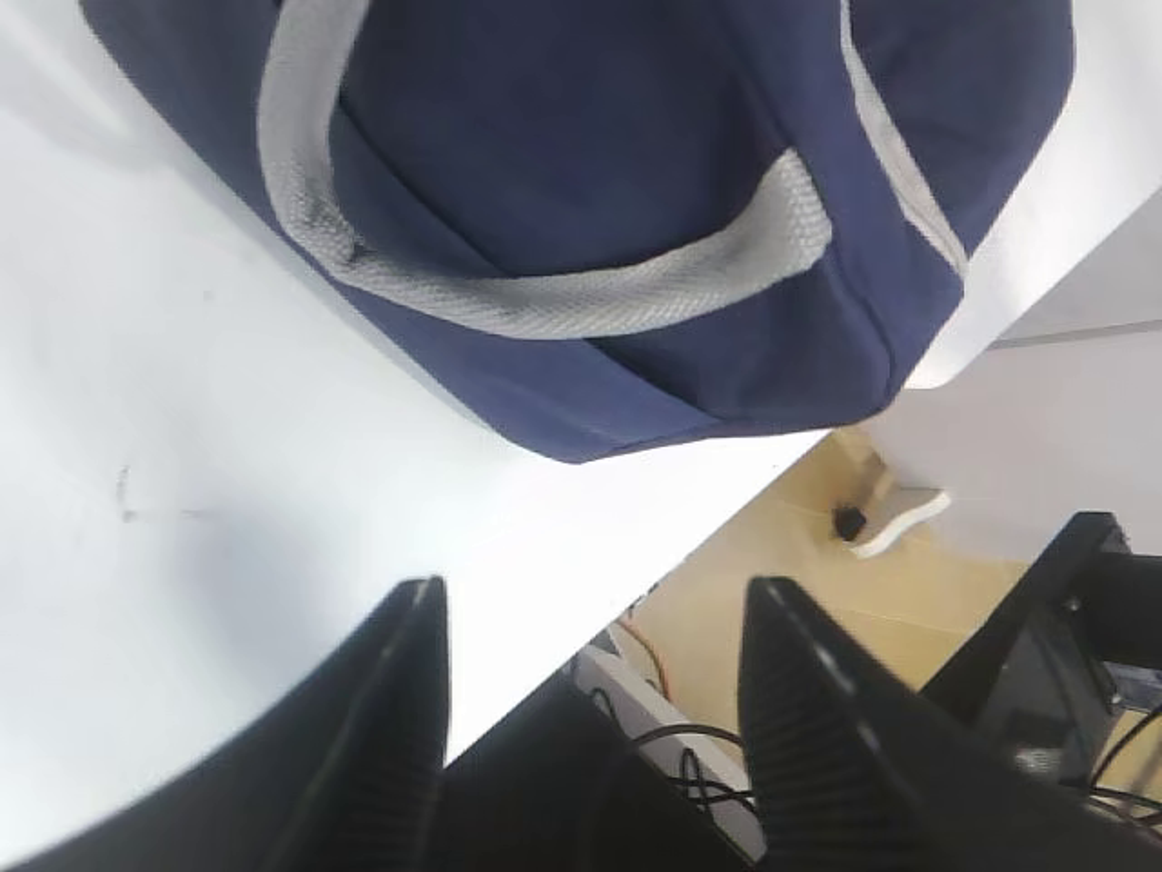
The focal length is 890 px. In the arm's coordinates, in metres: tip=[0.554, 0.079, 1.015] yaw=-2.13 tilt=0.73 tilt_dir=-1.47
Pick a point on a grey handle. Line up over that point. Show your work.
Grey handle: pixel (545, 291)
Where the gripper would land: (203, 528)
Offset right in the picture ≈ 0.031 m
Offset up in the picture ≈ 0.061 m
Picture right, in the arm's axes = (cos(yaw), sin(yaw)) = (cos(-2.13), sin(-2.13)) = (-0.531, -0.848)
Picture up, in the arm's axes = (-sin(yaw), cos(yaw)) = (0.848, -0.531)
Move = offset right × picture right + offset up × picture up = 0.031 × (-0.531, -0.848) + 0.061 × (0.848, -0.531) = (0.035, -0.059) m
Target = tip + move = (0.554, 0.079) + (0.035, -0.059) = (0.589, 0.020) m
Distance to move = √(0.035² + (-0.059)²) = 0.069 m
Already lined up (within 0.02 m)? 0.069 ≥ 0.02, so no
